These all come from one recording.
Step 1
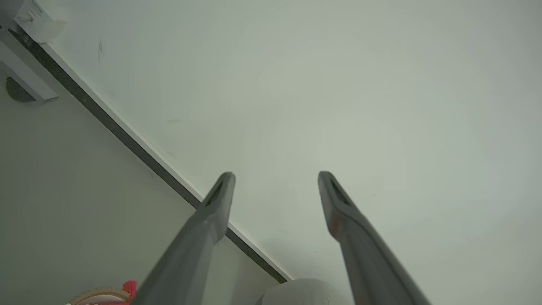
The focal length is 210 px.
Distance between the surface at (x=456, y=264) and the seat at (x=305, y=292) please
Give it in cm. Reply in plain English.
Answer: Straight-line distance, the surface at (x=456, y=264) to the seat at (x=305, y=292): 82.8 centimetres.
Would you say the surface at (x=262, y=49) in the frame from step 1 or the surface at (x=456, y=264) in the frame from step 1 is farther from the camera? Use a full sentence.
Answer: Given the surface at (x=262, y=49) in the frame from step 1 and the surface at (x=456, y=264) in the frame from step 1, the farther one from the lens is the surface at (x=456, y=264) in the frame from step 1.
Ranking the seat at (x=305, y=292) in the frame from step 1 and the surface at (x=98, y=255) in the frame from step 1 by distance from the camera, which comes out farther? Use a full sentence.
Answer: Depth comparison of the seat at (x=305, y=292) in the frame from step 1 and the surface at (x=98, y=255) in the frame from step 1: the farther is the seat at (x=305, y=292) in the frame from step 1.
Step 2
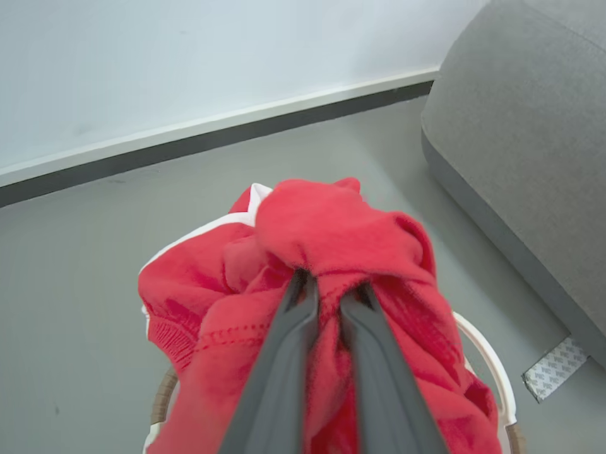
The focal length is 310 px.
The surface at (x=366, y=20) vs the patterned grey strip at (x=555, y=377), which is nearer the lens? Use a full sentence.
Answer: The surface at (x=366, y=20) and the patterned grey strip at (x=555, y=377) differ in depth, and the closer of them is the patterned grey strip at (x=555, y=377).
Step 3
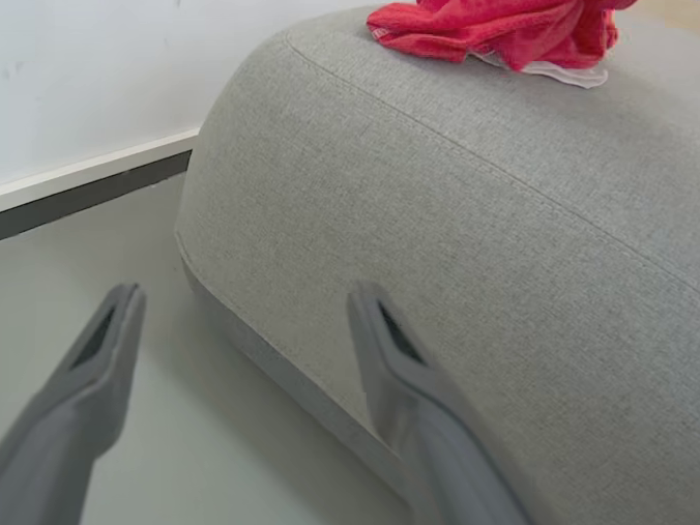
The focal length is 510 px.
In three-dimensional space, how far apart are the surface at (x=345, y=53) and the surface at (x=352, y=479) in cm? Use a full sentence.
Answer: The surface at (x=345, y=53) and the surface at (x=352, y=479) are 38.0 centimetres apart.
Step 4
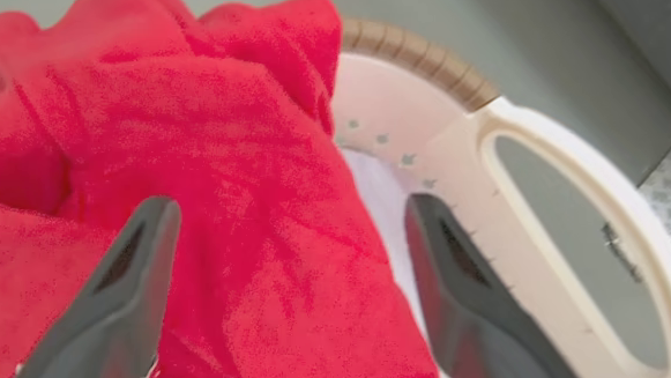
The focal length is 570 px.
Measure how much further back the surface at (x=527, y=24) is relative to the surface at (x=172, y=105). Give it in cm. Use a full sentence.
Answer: The surface at (x=527, y=24) is more remote from the camera than the surface at (x=172, y=105) by 25.5 centimetres.
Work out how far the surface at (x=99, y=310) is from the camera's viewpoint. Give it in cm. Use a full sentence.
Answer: From where the picture was taken, the surface at (x=99, y=310) is about 7.9 centimetres away.
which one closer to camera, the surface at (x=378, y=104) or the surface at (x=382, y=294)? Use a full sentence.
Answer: In this photo, of the surface at (x=378, y=104) and the surface at (x=382, y=294), the one closer to the camera is the surface at (x=382, y=294).
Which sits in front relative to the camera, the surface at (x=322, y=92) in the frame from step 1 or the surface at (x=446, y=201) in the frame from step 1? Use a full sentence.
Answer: The nearer to the camera, of the surface at (x=322, y=92) in the frame from step 1 and the surface at (x=446, y=201) in the frame from step 1, is the surface at (x=322, y=92) in the frame from step 1.
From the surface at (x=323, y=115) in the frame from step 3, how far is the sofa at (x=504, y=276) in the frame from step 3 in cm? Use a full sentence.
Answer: As the crow flies, the surface at (x=323, y=115) in the frame from step 3 to the sofa at (x=504, y=276) in the frame from step 3 is 15.5 centimetres.
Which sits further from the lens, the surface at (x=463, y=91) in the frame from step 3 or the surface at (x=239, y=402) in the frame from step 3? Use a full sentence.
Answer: Measured from the camera, the farther of the surface at (x=239, y=402) in the frame from step 3 and the surface at (x=463, y=91) in the frame from step 3 is the surface at (x=239, y=402) in the frame from step 3.
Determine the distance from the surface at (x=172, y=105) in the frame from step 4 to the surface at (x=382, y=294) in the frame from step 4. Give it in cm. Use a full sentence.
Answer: The surface at (x=172, y=105) in the frame from step 4 and the surface at (x=382, y=294) in the frame from step 4 sit about 8.1 centimetres from each other.
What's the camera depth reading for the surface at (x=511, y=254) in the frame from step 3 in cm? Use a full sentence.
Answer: From the lens, the surface at (x=511, y=254) in the frame from step 3 is about 32.1 centimetres away.
